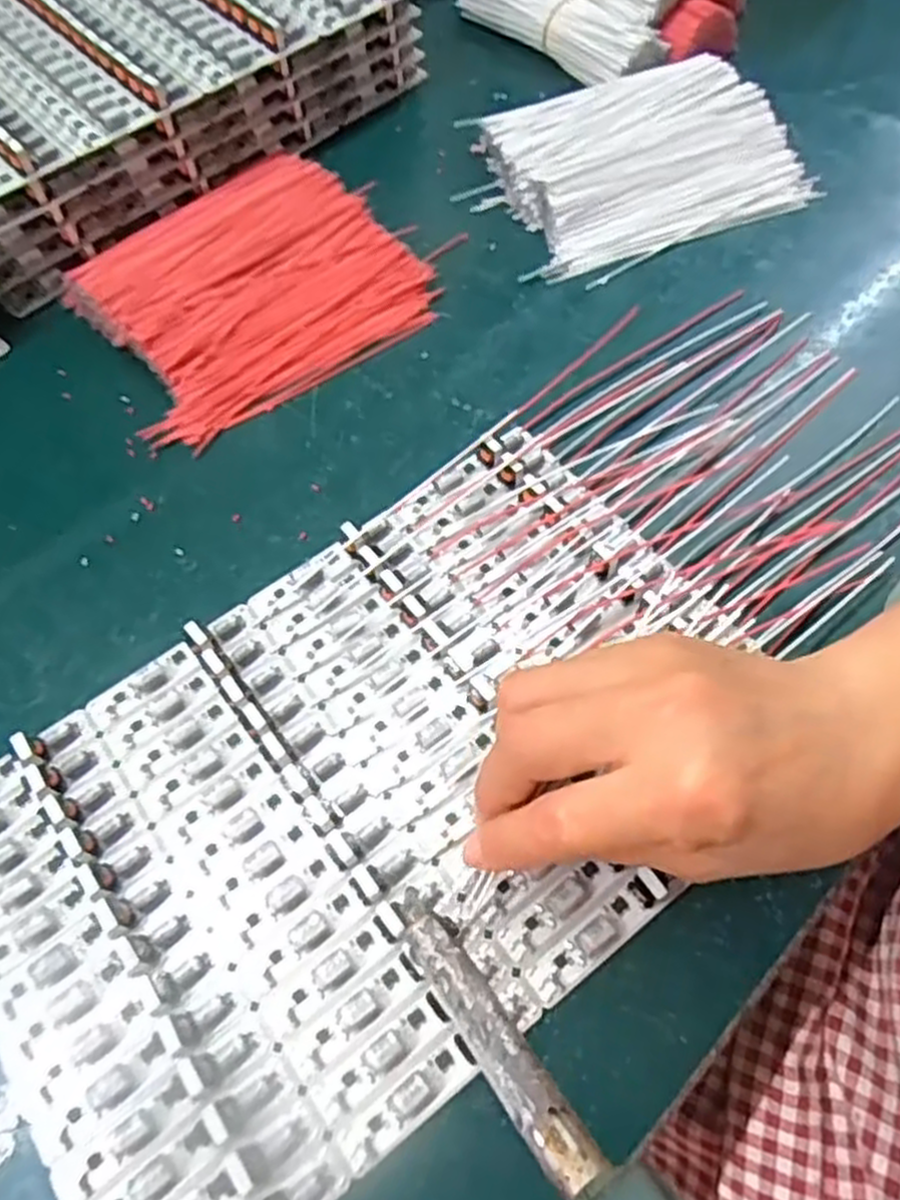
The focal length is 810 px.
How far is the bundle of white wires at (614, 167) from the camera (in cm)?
44.1
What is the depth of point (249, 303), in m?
0.398
